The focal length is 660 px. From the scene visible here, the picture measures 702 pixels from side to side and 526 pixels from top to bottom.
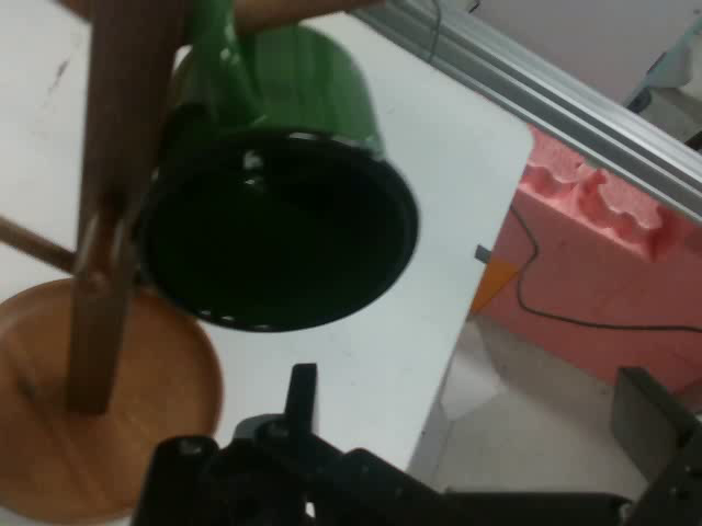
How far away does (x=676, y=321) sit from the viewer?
1160mm

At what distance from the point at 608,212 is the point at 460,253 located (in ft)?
1.94

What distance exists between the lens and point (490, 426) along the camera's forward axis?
126.2 cm

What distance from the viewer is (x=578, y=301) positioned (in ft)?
3.96

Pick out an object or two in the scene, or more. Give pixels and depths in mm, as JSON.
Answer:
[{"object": "mug", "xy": [287, 197], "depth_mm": 277}]

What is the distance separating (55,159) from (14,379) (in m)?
0.17

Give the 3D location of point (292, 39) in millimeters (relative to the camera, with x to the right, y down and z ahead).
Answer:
(-19, -71, 213)

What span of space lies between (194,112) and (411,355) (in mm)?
322

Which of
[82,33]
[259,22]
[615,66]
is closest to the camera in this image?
[259,22]

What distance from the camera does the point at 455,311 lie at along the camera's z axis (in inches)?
20.82

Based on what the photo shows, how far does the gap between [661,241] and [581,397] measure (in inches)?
17.57

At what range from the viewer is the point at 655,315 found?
116.5cm

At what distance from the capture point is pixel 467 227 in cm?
59.0

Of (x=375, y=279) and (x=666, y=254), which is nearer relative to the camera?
(x=375, y=279)

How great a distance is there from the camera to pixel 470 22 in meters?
0.89

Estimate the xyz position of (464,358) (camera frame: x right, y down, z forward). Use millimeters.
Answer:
(221, 190, 1303)

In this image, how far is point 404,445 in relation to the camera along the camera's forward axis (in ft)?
1.46

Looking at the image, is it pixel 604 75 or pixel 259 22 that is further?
pixel 604 75
